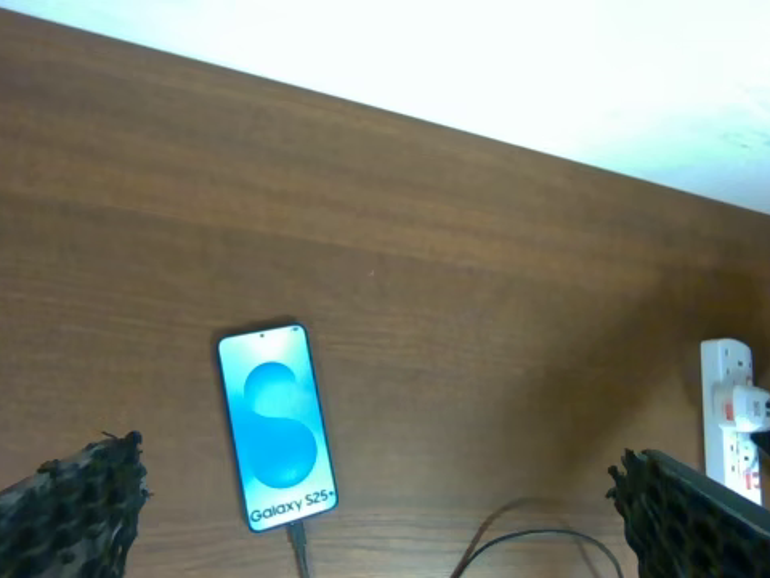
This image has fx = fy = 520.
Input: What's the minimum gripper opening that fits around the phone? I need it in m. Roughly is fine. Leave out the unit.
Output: 0.07
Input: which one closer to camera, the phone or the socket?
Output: phone
